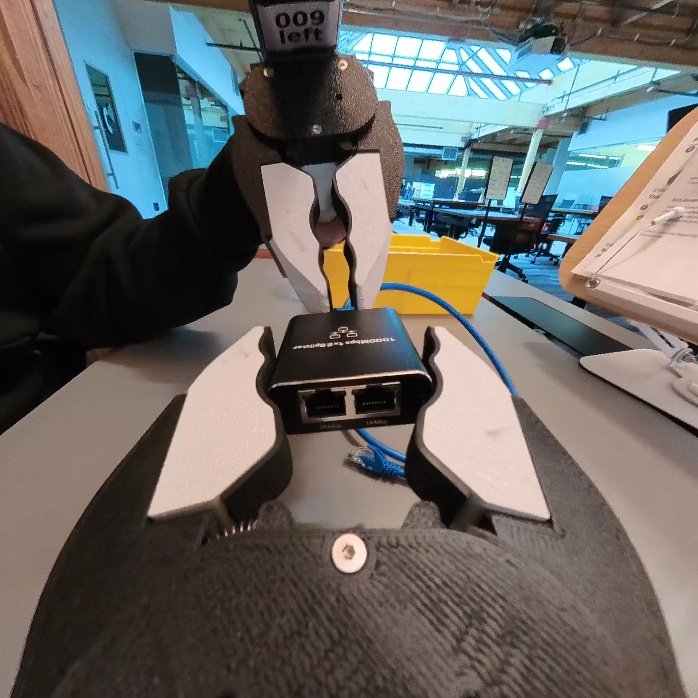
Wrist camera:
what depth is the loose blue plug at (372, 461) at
I'd say 8.4 inches.

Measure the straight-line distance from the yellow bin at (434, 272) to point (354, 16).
About 222.0 inches, straight-line.

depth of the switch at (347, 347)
I'd estimate 4.2 inches.

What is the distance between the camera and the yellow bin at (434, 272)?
About 17.8 inches from the camera.

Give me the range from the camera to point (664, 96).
Roughly 194.4 inches from the viewpoint.

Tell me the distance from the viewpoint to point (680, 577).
Roughly 6.4 inches.

